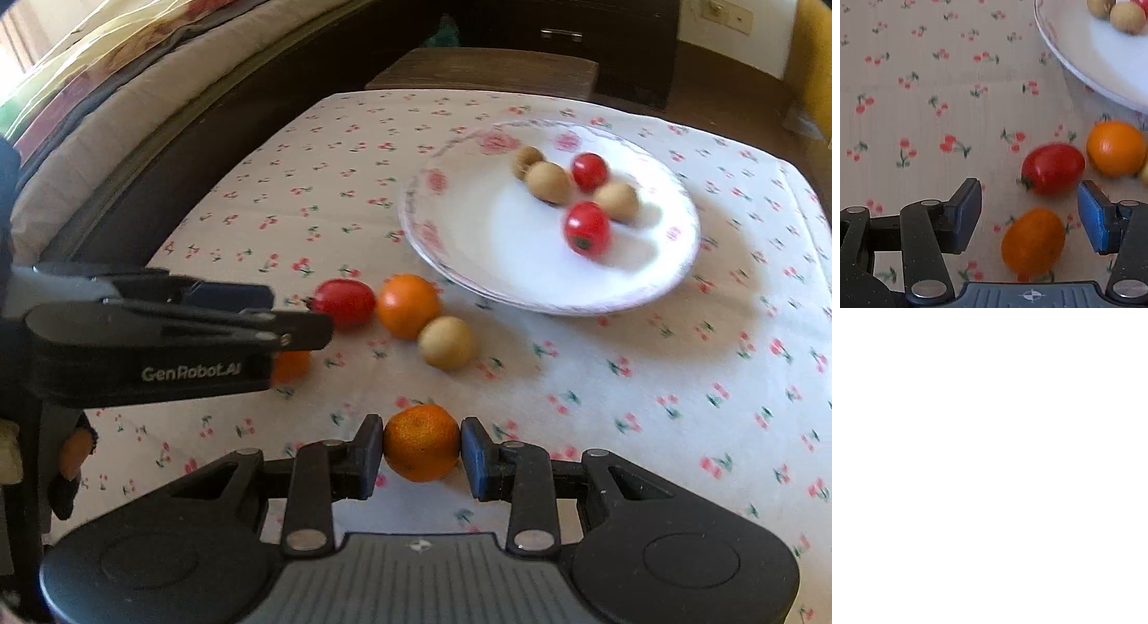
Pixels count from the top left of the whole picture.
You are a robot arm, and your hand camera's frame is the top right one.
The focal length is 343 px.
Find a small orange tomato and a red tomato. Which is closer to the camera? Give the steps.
Small orange tomato: pixel (1033, 248), depth ~ 14.7 cm
Red tomato: pixel (1054, 167), depth ~ 17.6 cm
Depths: 14.7 < 17.6
Answer: small orange tomato
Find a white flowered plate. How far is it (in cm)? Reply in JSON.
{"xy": [1049, 28], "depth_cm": 23.6}
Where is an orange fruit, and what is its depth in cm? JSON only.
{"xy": [1117, 148], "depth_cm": 18.5}
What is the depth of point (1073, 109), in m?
0.229
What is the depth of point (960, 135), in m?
0.203
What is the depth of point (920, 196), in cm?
17.6
